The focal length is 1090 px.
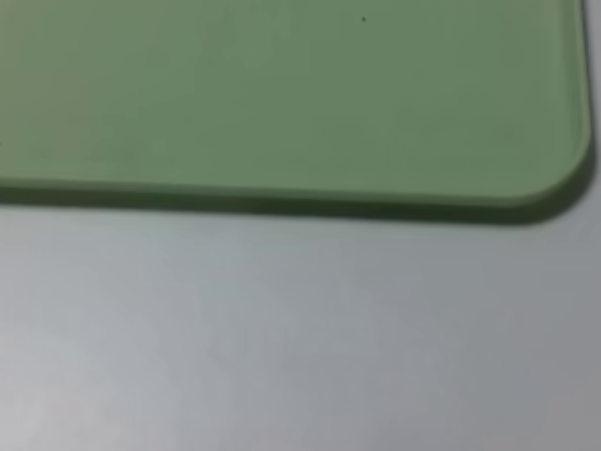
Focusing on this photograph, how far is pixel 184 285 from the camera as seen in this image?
1.237 feet

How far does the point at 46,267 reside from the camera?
38.1 centimetres

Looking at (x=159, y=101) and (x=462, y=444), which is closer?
(x=462, y=444)

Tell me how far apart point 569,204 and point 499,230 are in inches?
1.08

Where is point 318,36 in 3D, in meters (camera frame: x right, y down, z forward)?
(0.007, -0.073, 0.423)

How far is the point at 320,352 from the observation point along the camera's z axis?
0.365 m

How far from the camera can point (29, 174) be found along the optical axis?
394 millimetres

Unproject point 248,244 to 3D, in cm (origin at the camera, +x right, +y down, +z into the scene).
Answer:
(-1.8, 0.7, 38.4)

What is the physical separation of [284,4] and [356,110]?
0.058 meters

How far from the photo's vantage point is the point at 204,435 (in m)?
0.353

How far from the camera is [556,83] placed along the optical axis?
1.349ft

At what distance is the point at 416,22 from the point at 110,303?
161mm

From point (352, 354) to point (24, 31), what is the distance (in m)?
0.184

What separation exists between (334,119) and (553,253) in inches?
3.64

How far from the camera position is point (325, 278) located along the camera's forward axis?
14.86 inches

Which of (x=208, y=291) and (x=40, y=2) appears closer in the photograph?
(x=208, y=291)

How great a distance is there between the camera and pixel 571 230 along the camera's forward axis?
0.385m

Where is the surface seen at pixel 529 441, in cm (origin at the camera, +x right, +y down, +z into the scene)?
(7.2, 6.7, 35.1)

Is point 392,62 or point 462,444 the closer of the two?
point 462,444

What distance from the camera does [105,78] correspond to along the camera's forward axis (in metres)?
0.417

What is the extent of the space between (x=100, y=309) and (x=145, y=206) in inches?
1.61
